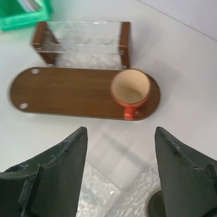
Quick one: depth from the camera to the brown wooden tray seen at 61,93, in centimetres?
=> About 39.2 centimetres.
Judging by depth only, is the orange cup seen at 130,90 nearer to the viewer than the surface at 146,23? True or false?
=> True.
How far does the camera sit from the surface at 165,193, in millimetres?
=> About 113 millimetres.
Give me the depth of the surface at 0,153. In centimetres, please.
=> About 39.8 centimetres.
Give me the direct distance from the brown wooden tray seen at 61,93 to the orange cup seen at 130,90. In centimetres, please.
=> About 15.0 centimetres.
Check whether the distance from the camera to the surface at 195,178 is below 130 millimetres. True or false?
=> True.
